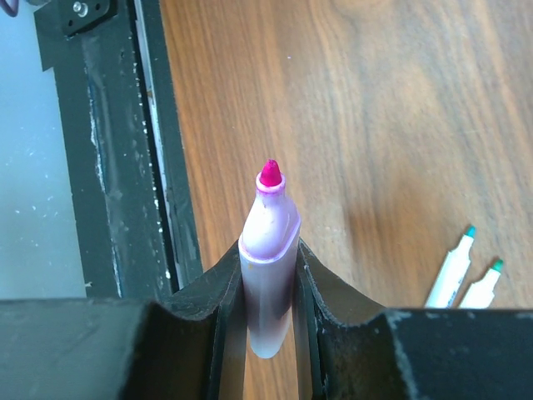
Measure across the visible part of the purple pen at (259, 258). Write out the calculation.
True span: about 1.8 cm
Edge pixels: (240, 256), (295, 262)
Span in the image = sqrt((295 - 240)^2 + (262 - 256)^2) = 55 px
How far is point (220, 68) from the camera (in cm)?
26.9
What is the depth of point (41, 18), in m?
0.351
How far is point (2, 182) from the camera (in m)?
0.392
